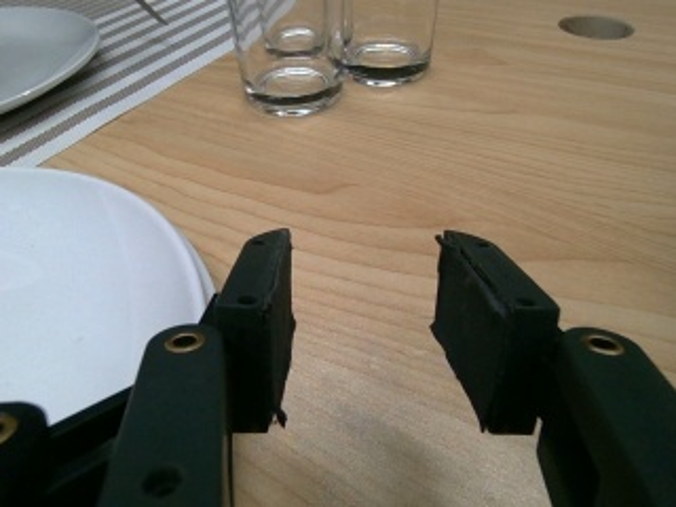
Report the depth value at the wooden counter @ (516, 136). 23.0 cm
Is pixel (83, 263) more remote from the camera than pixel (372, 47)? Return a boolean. false
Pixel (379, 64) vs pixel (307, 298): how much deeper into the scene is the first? 10.7 cm
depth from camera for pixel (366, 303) 15.7 cm
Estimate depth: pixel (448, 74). 28.2 cm
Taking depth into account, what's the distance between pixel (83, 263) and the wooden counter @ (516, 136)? 20.3 cm
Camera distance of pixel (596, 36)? 32.2 cm
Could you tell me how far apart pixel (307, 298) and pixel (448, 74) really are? 19.3 cm
